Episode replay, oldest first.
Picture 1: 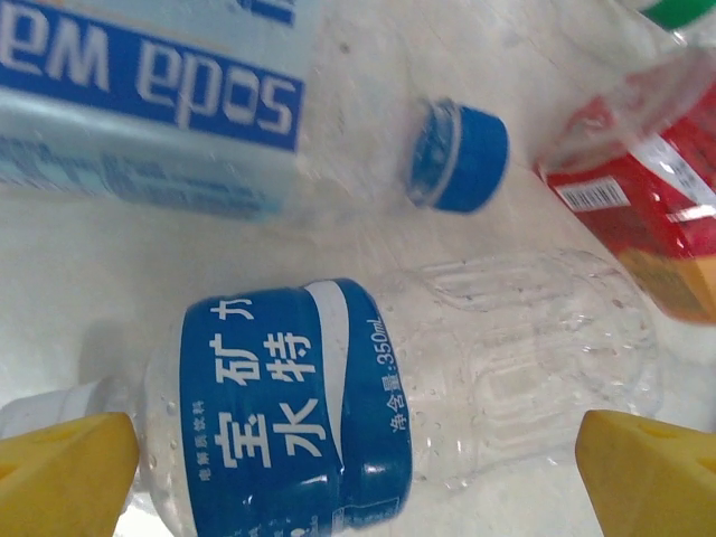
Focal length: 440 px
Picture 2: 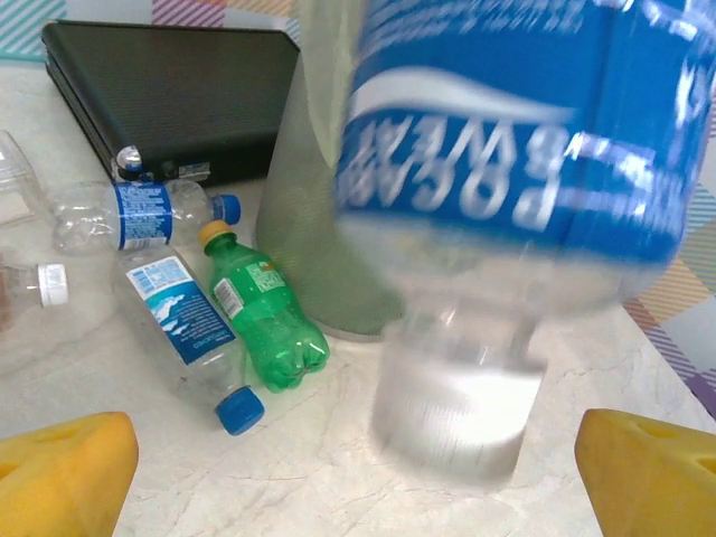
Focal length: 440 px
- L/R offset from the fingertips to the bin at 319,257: Left 2.6 centimeters
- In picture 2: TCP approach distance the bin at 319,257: 25.0 centimeters
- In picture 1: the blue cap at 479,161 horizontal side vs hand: Right
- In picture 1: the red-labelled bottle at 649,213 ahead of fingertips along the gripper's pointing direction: 7.3 centimeters
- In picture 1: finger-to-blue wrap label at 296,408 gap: 1.6 centimeters
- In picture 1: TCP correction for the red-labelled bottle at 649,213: Right 10.1 centimeters, up 2.4 centimeters
